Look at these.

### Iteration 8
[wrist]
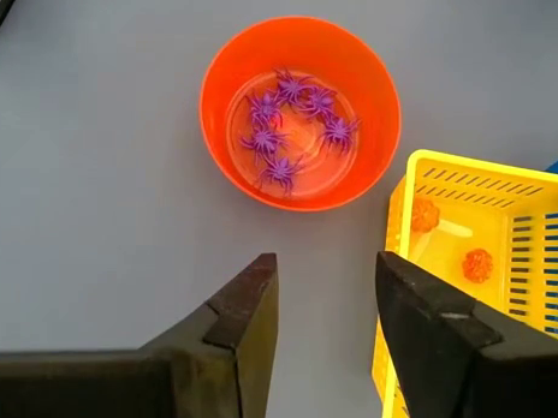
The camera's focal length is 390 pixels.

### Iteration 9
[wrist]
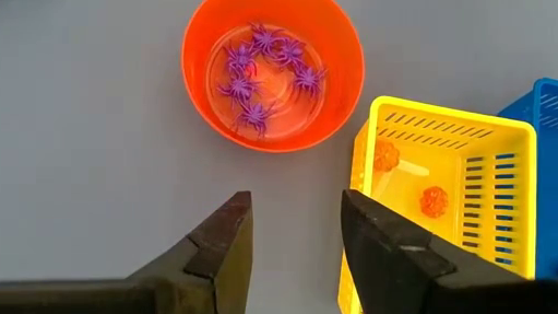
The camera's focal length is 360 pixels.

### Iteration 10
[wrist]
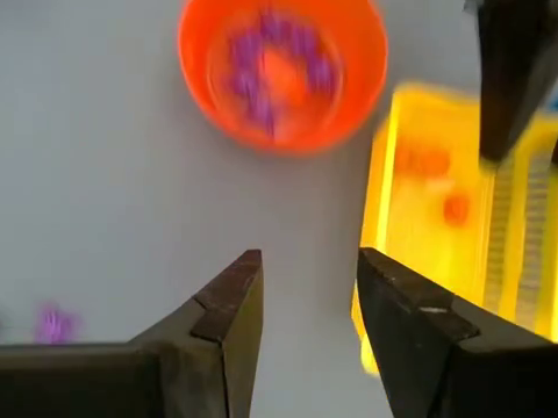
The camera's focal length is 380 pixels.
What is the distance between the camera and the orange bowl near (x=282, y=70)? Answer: Roughly 24.8 cm
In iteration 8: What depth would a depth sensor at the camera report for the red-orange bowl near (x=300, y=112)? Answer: Roughly 26.6 cm
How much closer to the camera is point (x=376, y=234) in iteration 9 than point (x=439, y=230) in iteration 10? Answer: 17.9 cm
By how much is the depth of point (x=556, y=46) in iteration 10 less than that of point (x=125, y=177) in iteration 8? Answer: 10.5 cm
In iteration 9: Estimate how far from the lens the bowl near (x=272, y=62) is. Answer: Roughly 26.4 cm
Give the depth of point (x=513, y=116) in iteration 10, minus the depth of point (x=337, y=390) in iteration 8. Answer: -7.6 cm
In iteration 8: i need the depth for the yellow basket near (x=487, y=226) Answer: Roughly 27.1 cm
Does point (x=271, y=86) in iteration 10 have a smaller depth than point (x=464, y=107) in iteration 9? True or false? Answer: True
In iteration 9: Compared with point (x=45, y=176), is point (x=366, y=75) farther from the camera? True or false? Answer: True
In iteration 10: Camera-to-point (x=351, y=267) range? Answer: Roughly 25.2 cm
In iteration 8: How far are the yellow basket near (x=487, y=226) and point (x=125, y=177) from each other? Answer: Roughly 24.8 cm
